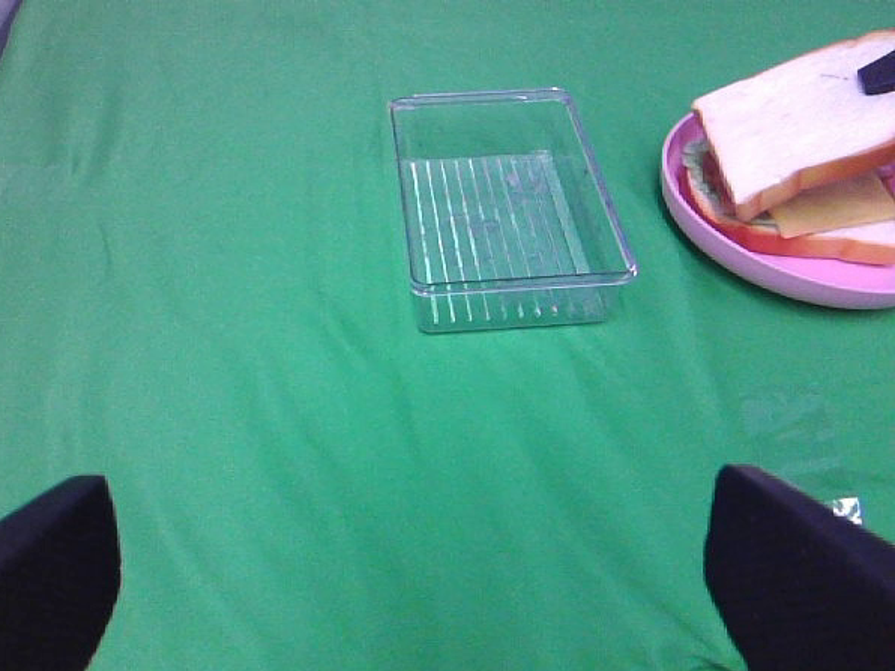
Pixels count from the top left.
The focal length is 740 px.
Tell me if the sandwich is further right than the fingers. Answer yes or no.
Yes

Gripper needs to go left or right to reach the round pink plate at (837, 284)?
Right

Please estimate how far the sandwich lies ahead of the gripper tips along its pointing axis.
Around 0.364 m

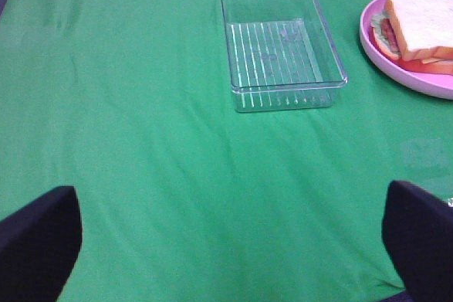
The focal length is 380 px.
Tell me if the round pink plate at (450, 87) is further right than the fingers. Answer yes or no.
Yes

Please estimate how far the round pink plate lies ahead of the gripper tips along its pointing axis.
Around 0.327 m

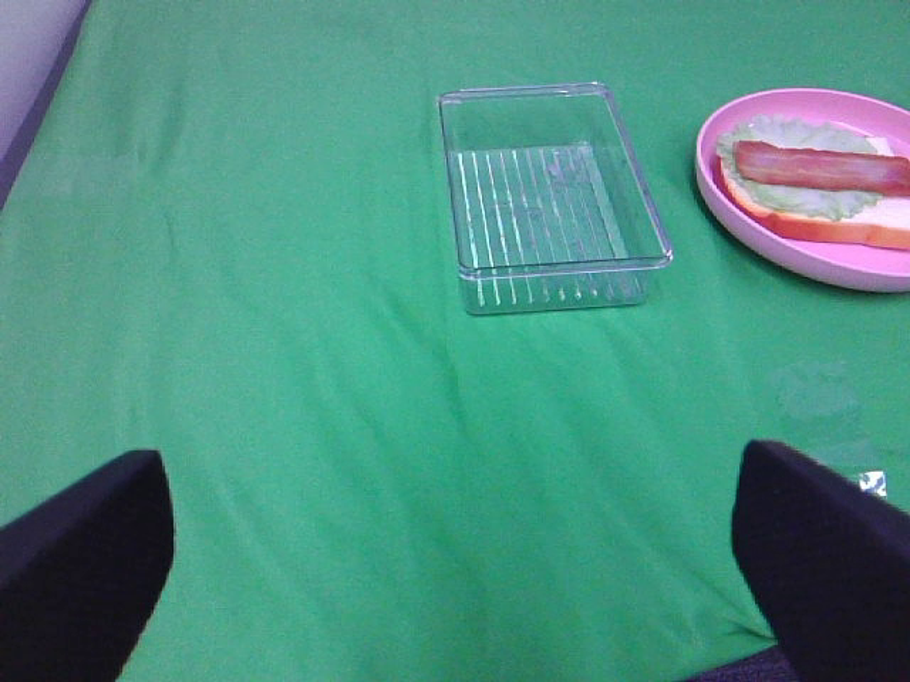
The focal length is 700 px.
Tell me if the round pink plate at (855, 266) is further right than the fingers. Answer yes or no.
Yes

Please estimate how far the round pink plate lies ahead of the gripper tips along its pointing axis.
Around 0.326 m

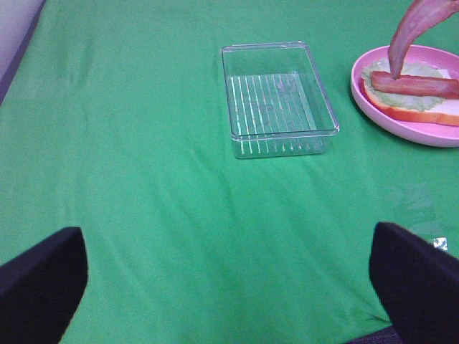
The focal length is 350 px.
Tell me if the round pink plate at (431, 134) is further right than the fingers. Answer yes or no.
Yes

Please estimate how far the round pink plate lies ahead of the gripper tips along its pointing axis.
Around 0.326 m

